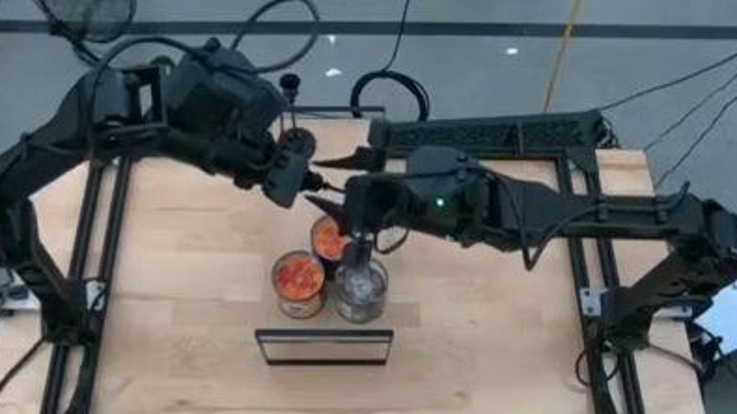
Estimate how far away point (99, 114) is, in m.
0.528
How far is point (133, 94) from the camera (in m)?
0.562
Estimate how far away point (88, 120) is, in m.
0.527
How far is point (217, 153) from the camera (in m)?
0.612
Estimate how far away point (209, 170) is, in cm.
62.0
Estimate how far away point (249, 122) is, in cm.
62.3
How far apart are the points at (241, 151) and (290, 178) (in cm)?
7.0
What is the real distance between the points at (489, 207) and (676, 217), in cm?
20.0
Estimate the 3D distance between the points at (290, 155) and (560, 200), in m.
0.300
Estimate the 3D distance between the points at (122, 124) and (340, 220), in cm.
26.9
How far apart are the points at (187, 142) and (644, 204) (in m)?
0.488
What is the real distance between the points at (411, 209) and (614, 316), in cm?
42.8
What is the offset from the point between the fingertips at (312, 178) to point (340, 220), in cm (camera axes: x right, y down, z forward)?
3.4, 5.3, -2.4
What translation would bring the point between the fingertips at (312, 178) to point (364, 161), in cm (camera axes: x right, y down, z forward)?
6.2, -1.6, -3.1
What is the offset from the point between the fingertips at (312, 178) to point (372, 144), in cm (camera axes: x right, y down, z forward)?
7.0, -3.4, -4.5
